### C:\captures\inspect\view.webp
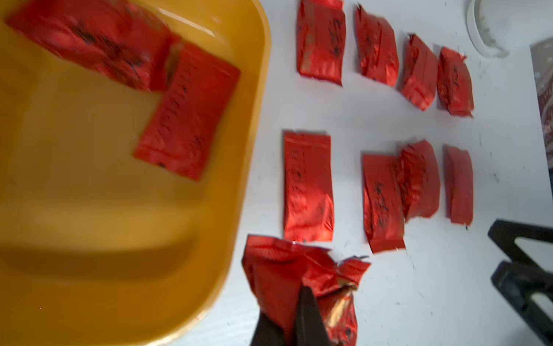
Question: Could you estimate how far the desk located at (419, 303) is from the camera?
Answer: Approximately 12.3 inches.

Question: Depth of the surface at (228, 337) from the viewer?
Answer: Approximately 9.0 inches.

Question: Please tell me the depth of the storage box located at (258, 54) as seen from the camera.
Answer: Approximately 7.7 inches.

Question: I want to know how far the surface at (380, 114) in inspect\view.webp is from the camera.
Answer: Approximately 12.4 inches.

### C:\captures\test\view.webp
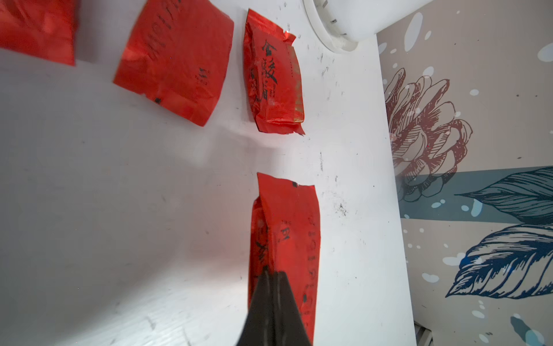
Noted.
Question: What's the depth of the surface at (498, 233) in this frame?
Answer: Approximately 12.8 inches.

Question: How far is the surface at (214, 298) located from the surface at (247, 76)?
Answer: Approximately 6.6 inches.

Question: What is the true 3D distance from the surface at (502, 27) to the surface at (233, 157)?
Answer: Approximately 18.7 inches.

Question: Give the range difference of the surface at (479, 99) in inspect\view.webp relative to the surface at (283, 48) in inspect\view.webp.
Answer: Approximately 5.1 inches.

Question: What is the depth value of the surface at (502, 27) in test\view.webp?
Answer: Approximately 12.2 inches.

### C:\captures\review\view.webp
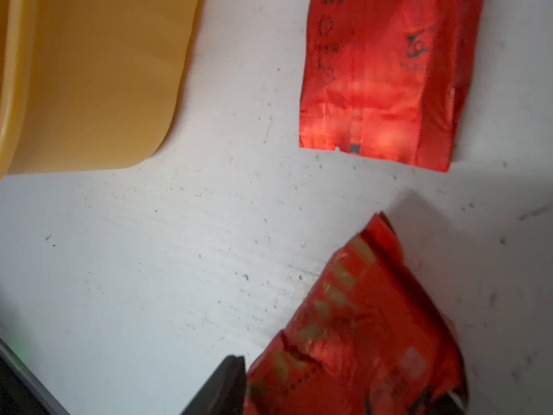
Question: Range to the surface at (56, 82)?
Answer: Approximately 4.3 inches.

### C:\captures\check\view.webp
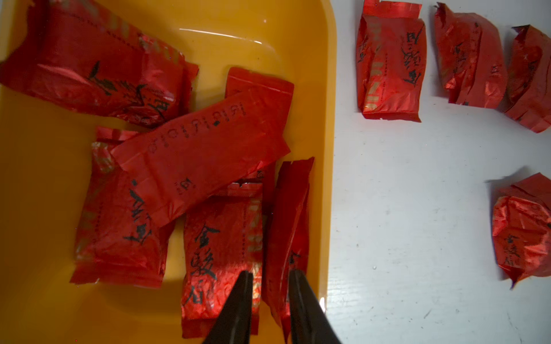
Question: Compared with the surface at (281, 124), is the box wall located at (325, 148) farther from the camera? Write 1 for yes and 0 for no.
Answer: 0

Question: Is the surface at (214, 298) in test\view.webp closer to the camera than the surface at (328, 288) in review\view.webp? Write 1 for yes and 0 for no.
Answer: 0

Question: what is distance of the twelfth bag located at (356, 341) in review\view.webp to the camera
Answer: Approximately 3.0 inches.

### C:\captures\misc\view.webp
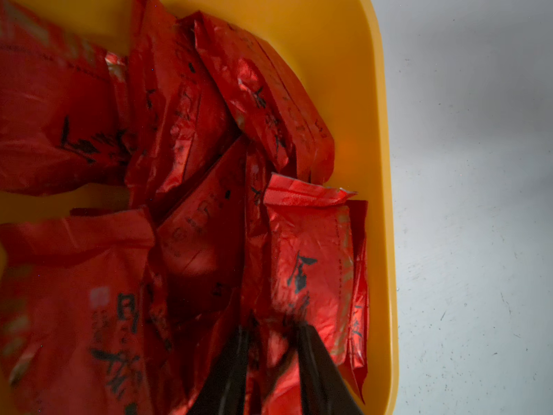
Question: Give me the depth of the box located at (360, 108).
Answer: Approximately 4.4 inches.

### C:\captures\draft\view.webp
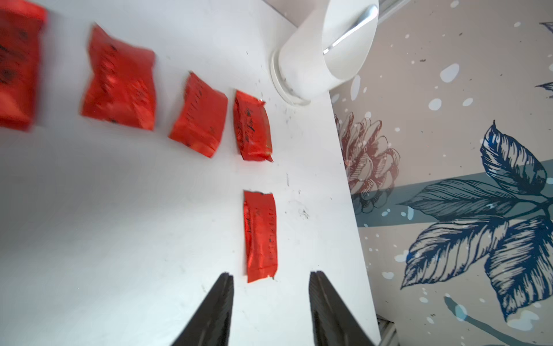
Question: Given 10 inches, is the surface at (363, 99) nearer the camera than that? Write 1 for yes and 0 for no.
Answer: 0

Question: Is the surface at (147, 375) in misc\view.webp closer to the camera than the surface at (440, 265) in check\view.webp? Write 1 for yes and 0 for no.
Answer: 1

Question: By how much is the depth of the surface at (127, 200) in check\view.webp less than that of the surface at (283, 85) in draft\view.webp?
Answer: 9.6 inches.

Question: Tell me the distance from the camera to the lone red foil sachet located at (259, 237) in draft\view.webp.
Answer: Approximately 10.1 inches.

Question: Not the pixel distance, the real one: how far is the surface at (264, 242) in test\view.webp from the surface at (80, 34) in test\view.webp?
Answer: Approximately 5.8 inches.

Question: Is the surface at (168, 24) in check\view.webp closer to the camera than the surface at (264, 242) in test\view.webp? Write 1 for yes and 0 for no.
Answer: 0

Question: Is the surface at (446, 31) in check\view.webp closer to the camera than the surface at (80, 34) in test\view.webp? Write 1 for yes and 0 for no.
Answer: 0

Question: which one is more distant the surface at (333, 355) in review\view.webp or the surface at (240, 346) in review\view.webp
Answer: The surface at (240, 346) in review\view.webp.

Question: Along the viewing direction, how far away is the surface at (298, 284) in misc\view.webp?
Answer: Approximately 3.4 inches.

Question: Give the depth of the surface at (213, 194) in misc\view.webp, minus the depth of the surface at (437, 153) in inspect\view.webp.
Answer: -9.5 inches.

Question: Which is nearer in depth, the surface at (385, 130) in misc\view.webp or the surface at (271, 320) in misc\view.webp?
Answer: The surface at (271, 320) in misc\view.webp.

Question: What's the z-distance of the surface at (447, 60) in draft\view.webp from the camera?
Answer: Approximately 16.2 inches.

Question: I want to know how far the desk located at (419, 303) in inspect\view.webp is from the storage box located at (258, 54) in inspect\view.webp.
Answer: Approximately 13.1 inches.

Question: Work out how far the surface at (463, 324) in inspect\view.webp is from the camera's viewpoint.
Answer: Approximately 13.3 inches.

